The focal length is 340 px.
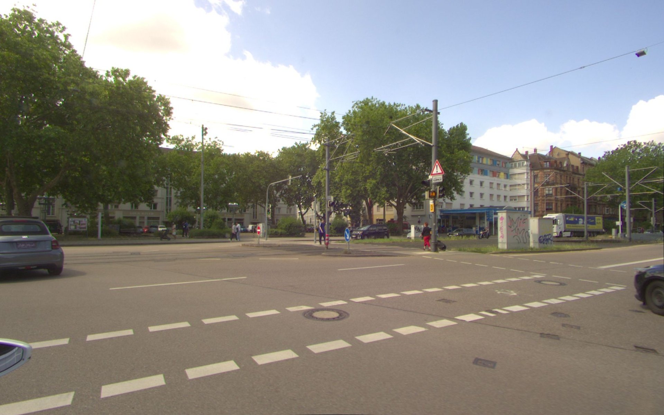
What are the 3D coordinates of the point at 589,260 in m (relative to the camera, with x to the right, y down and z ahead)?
(12.13, 2.11, 16.04)

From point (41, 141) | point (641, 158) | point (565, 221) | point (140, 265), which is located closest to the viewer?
point (140, 265)

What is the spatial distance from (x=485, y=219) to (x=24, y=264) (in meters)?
73.0

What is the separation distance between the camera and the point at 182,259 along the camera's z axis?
12.9 metres

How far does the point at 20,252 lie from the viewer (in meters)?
8.23

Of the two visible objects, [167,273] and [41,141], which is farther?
[41,141]

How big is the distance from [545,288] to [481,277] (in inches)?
67.2

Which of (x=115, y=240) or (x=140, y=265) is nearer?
(x=140, y=265)

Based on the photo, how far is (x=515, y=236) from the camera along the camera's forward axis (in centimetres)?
1876

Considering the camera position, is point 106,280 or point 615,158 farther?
point 615,158

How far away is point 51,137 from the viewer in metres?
26.7

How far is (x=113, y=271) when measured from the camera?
32.0 ft

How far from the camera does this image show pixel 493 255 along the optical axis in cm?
1656

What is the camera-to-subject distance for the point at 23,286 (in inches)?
296

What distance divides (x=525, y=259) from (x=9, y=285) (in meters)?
17.7

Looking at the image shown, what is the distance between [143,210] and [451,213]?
70053 mm

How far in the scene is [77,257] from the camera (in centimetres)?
1320

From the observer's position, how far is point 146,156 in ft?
103

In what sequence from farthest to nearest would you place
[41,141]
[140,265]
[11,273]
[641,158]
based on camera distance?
[641,158] → [41,141] → [140,265] → [11,273]

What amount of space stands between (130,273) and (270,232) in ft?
100

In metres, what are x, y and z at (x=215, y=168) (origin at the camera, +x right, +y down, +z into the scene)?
(-21.68, -8.12, 62.97)

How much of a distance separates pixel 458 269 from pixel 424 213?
204 feet

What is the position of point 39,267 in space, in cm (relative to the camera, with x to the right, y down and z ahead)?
(-732, 130, 849)
